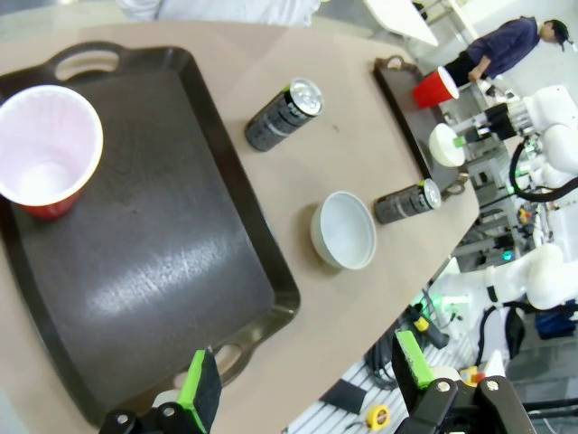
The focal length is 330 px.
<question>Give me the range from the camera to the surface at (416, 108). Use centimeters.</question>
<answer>It's 83.1 cm away.</answer>
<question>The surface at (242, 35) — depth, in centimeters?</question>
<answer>Maybe 49.3 cm.</answer>
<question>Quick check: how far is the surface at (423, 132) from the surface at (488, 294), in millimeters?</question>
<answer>Somewhere around 499 mm.</answer>
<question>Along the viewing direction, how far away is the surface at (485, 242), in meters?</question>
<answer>About 2.643 m.</answer>
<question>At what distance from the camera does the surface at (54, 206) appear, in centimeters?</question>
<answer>That's 21.0 cm.</answer>
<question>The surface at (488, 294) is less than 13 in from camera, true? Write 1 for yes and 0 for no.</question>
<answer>0</answer>
